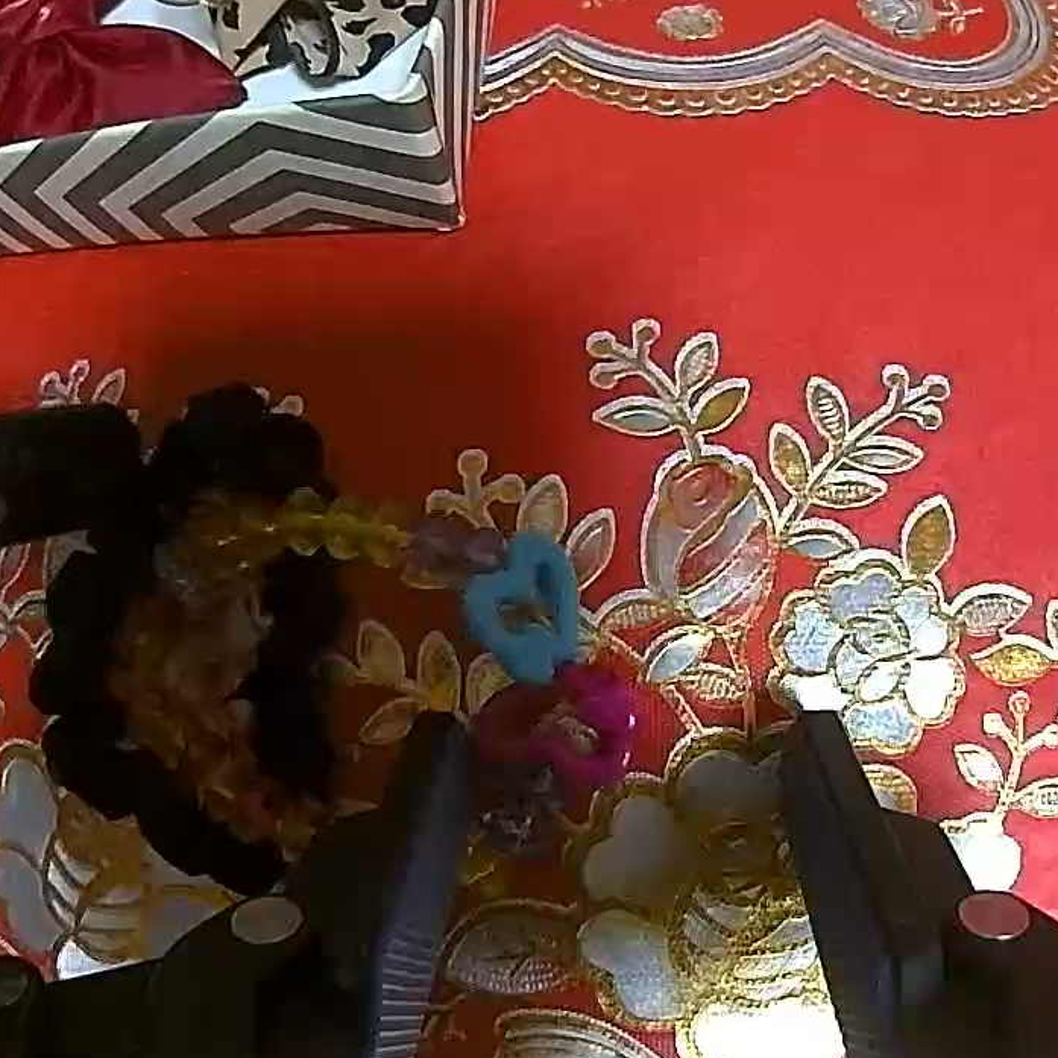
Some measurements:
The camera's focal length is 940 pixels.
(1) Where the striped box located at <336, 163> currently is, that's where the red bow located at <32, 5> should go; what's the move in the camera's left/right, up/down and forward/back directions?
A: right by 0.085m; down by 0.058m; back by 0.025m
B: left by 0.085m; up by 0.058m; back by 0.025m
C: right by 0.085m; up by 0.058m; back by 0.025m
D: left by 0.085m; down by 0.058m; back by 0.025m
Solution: A
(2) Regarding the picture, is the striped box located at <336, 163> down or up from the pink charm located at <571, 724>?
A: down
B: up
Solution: B
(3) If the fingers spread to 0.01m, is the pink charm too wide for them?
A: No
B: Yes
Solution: B
